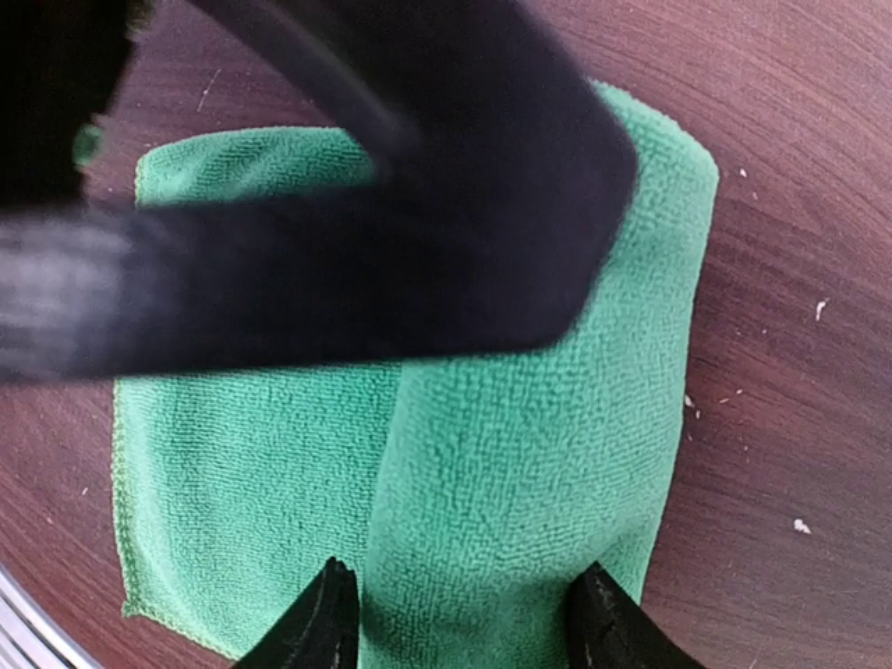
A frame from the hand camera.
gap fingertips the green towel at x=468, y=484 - 32 mm
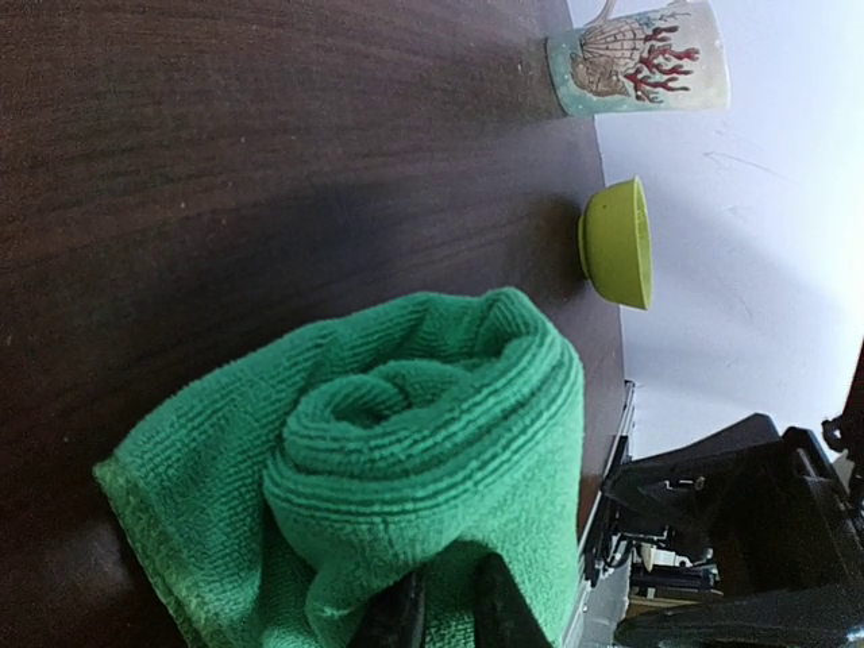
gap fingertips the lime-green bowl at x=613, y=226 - 291 mm
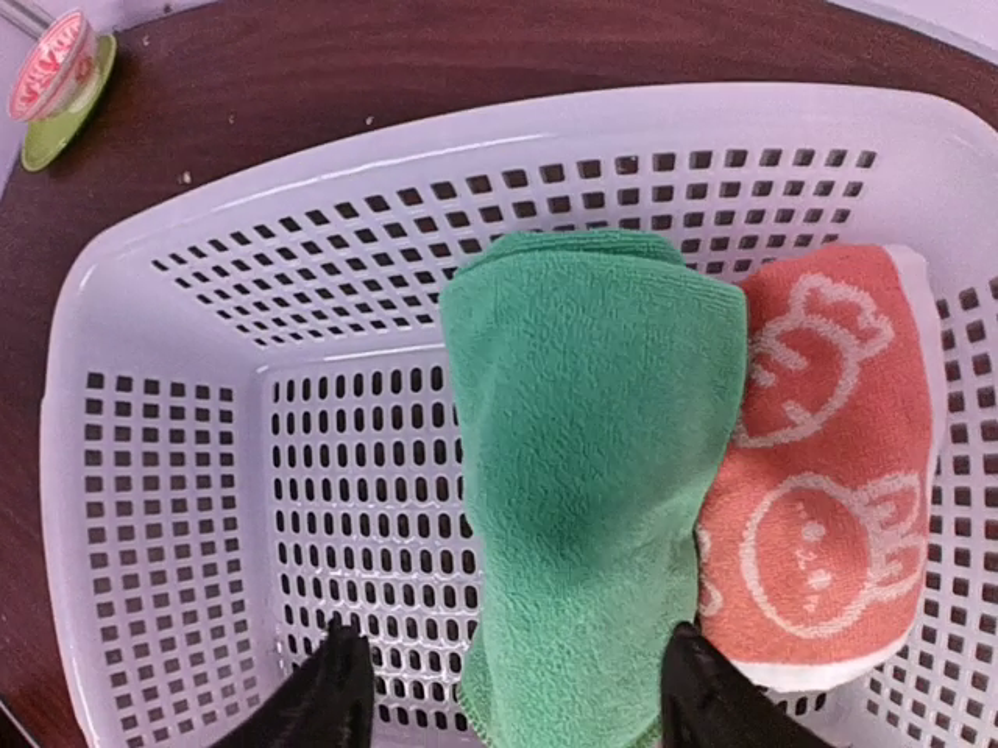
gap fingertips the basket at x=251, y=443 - 200 mm
